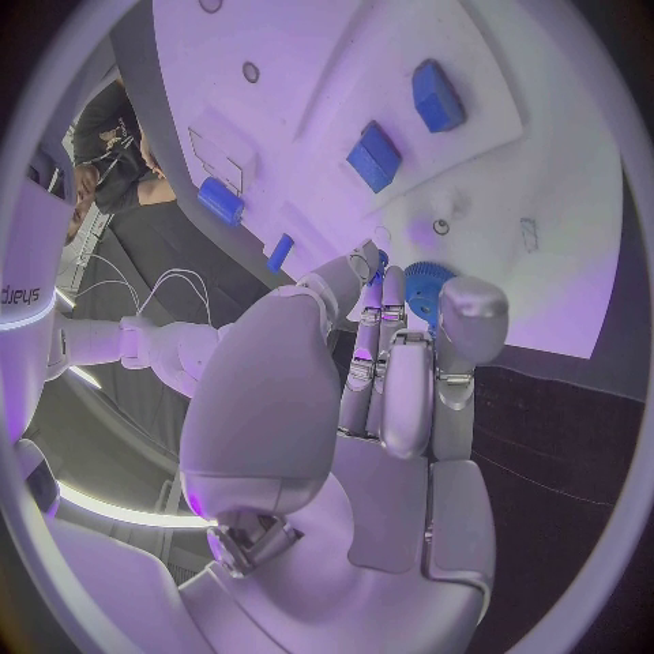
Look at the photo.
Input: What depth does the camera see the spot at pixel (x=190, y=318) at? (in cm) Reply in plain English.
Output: Estimated at 102.3 cm.
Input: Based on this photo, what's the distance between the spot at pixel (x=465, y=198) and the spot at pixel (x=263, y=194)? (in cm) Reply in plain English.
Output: About 19.7 cm apart.
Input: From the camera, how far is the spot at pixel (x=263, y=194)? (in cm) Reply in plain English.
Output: Roughly 18.4 cm from the viewpoint.
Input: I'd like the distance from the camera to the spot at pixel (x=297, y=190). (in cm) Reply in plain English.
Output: Roughly 14.8 cm from the viewpoint.
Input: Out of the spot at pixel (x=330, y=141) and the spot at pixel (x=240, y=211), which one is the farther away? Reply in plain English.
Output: That's the spot at pixel (x=240, y=211).
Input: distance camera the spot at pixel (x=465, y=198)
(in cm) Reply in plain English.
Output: 7.3 cm, roughly.
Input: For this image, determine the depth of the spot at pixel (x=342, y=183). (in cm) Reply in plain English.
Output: Around 11.4 cm.
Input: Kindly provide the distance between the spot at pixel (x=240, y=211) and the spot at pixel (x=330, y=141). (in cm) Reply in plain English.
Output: Roughly 20.1 cm in a straight line.
